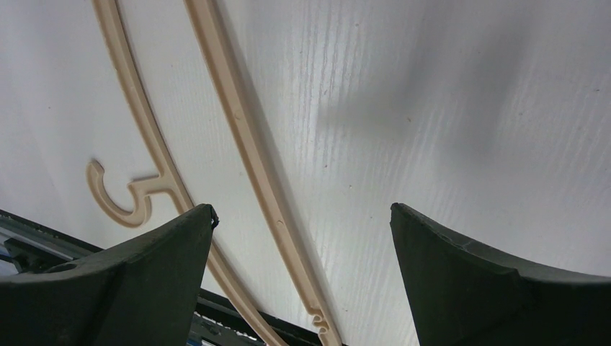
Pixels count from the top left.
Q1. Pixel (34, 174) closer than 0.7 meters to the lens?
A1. Yes.

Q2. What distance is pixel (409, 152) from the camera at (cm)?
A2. Approx. 17.9 centimeters.

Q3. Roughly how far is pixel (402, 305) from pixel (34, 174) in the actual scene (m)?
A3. Approx. 0.423 meters.

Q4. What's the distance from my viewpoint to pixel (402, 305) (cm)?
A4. Approx. 23.1 centimeters.

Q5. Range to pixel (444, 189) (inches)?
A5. Approx. 7.1 inches.

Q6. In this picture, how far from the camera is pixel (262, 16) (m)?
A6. Approx. 0.179 meters.

